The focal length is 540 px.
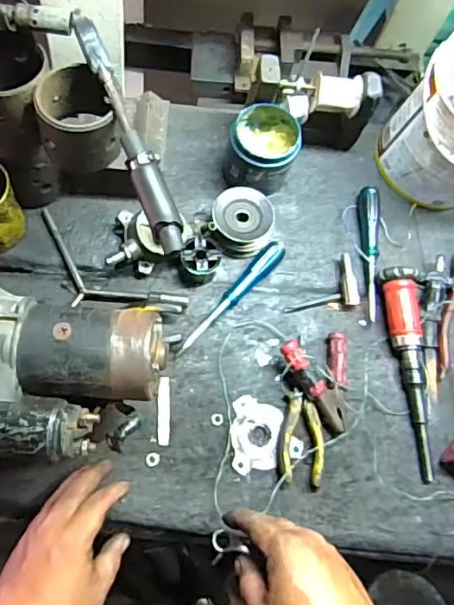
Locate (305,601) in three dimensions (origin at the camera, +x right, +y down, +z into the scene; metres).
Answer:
(0.056, 0.222, 0.452)

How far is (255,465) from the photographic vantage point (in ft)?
2.148

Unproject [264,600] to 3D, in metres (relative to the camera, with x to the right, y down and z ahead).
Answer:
(0.027, 0.236, 0.479)

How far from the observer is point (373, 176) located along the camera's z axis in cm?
80.2

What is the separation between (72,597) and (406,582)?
1.127 metres

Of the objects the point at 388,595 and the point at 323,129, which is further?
the point at 388,595

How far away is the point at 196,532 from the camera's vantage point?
0.622m

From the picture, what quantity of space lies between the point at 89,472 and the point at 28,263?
27.5 cm

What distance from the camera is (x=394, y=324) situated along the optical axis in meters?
0.708

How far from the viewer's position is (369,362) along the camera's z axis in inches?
28.39

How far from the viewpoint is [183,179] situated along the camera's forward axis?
2.531 ft

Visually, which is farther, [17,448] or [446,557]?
[446,557]

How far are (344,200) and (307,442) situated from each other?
0.336 m

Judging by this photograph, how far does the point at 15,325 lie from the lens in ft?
1.521

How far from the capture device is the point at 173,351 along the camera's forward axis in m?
0.676

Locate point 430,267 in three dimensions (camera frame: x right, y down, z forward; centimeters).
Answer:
(27.0, -5.3, 76.0)

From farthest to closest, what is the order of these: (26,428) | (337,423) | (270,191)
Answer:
1. (270,191)
2. (337,423)
3. (26,428)

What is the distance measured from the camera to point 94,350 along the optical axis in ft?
1.503

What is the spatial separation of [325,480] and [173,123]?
0.527 m

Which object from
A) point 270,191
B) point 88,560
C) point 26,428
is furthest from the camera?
point 270,191

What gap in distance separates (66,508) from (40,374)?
143 mm

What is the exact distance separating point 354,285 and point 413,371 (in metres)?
0.123

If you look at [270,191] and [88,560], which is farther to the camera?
[270,191]
